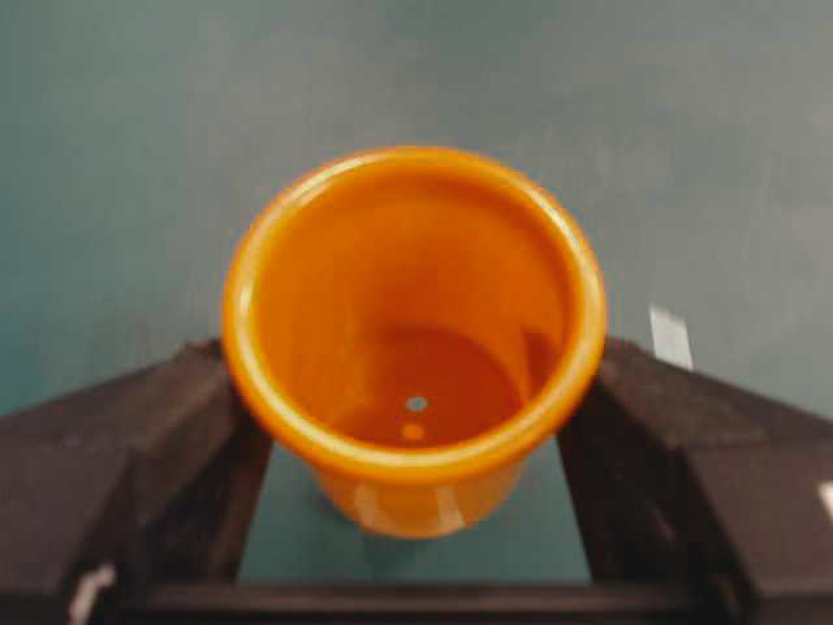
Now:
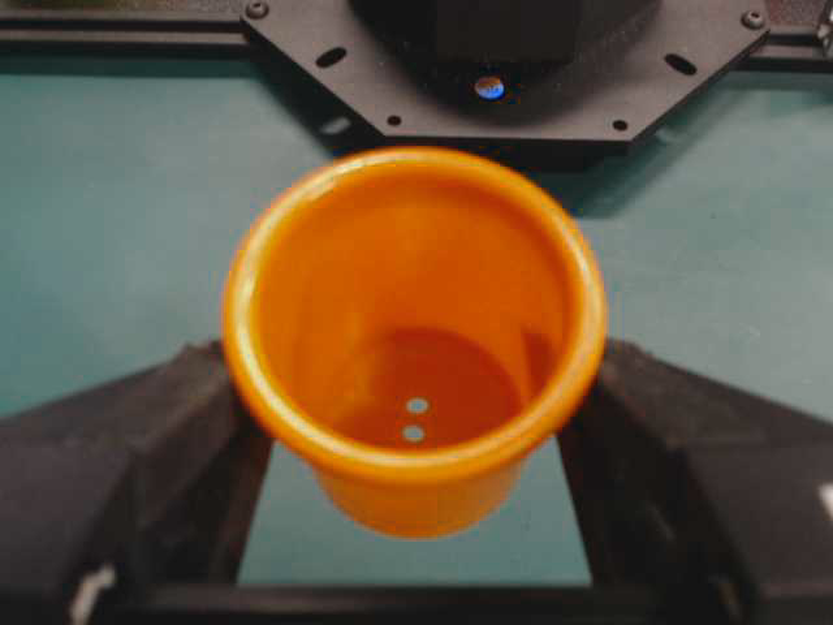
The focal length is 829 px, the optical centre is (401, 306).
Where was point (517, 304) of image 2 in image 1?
moved
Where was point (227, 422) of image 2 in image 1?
on the gripper
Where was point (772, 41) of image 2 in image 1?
out of view
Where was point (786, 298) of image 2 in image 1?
out of view
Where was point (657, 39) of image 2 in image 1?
out of view
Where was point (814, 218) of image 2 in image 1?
out of view
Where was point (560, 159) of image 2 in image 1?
out of view
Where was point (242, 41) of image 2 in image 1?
out of view
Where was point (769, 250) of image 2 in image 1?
out of view
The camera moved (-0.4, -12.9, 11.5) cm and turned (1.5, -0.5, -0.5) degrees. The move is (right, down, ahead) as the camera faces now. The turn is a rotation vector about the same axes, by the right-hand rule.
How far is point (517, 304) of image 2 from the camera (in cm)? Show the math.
In image 1: it moved, so can't triangulate
Estimated depth ≈ 14.3 cm
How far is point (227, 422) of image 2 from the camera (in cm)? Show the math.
In image 1: it moves with the camera, so can't triangulate
Estimated depth ≈ 11.2 cm
